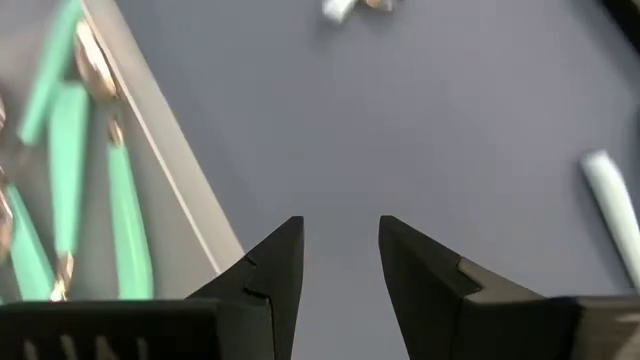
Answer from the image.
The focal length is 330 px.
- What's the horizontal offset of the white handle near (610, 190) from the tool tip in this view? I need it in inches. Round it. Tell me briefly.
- Approximately 7 inches right.
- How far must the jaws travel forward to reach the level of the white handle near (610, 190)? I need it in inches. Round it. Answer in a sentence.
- It's 3 inches.
